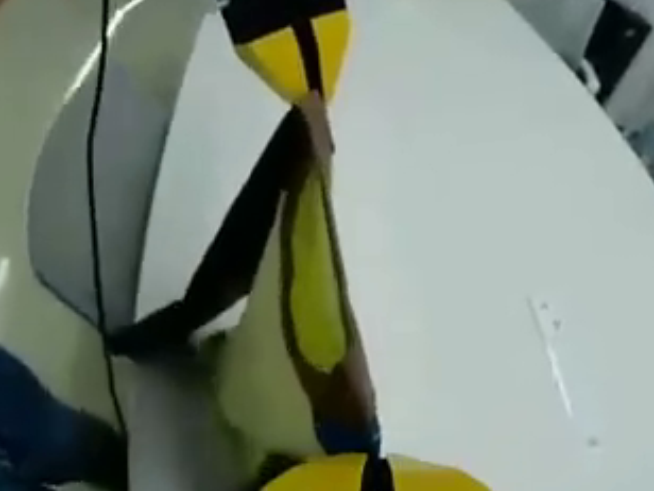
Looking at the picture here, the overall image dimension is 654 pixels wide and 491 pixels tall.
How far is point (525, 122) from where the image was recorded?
0.994 m

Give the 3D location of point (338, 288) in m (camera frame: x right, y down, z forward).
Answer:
(0.004, 0.015, 0.155)

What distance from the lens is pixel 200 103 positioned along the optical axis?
0.797 metres

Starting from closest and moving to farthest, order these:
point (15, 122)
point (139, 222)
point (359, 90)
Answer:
point (139, 222), point (359, 90), point (15, 122)

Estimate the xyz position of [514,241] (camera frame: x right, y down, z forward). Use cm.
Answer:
(32.3, -0.9, 73.0)

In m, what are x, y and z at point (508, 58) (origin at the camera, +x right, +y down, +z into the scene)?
(0.545, -0.584, 1.221)

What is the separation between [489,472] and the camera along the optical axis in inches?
18.78

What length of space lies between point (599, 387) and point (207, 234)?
0.632 metres

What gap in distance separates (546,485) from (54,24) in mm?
3856

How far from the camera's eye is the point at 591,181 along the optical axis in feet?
2.969

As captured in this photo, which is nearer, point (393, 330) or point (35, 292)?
point (393, 330)

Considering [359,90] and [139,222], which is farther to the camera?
[359,90]

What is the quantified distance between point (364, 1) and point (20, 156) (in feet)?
6.146

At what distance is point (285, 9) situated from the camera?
17.8 centimetres

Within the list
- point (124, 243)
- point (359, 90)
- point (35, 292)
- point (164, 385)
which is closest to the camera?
point (164, 385)

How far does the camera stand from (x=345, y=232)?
2.200 ft

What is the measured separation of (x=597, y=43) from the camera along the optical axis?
214.4cm

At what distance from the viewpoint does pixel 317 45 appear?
0.632 ft

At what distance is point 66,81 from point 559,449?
9.745 feet

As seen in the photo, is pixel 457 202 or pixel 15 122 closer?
pixel 457 202

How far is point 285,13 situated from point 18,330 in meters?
1.831

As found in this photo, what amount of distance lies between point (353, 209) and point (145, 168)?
0.341m

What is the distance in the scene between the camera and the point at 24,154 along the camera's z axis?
1946mm
